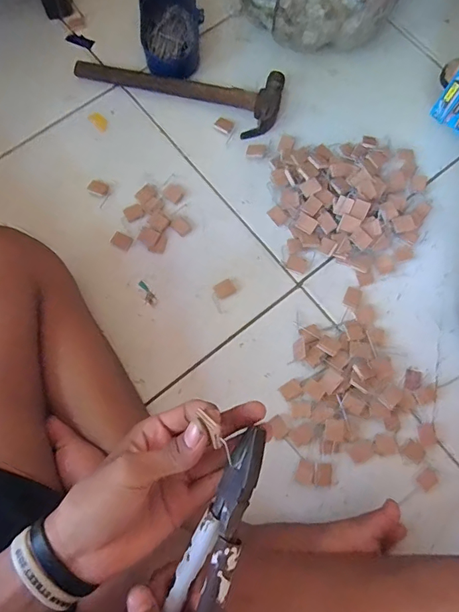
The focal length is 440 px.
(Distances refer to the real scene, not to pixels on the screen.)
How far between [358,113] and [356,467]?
1.599 feet

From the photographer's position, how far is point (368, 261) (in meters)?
0.56

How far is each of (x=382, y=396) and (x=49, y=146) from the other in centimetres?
54.4

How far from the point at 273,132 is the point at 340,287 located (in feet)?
0.79

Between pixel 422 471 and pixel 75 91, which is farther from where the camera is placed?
pixel 75 91

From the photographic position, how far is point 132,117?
0.62 metres

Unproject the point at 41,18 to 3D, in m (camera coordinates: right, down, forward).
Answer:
(-0.279, -0.426, 0.656)

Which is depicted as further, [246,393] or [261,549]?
[246,393]

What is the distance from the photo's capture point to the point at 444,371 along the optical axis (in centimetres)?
53.6

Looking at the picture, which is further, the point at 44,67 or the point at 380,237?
the point at 44,67

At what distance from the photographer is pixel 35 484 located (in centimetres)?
41.9

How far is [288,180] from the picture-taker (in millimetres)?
585

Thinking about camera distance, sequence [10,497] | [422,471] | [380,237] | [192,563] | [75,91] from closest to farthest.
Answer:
[192,563]
[10,497]
[422,471]
[380,237]
[75,91]

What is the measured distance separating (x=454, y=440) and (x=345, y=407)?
13.6 cm

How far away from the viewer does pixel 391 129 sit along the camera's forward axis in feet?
2.10

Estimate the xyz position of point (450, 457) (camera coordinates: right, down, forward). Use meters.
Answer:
(0.251, 0.172, 0.503)

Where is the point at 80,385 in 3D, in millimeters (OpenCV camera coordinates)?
(-154, 82, 457)

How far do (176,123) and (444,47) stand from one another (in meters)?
0.46

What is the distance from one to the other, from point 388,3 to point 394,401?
1.663 ft

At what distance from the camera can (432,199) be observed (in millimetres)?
595

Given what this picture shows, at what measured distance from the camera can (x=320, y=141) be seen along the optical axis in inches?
25.05

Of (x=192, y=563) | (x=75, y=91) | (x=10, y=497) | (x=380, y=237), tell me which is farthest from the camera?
(x=75, y=91)

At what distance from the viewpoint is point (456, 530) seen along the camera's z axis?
1.580ft
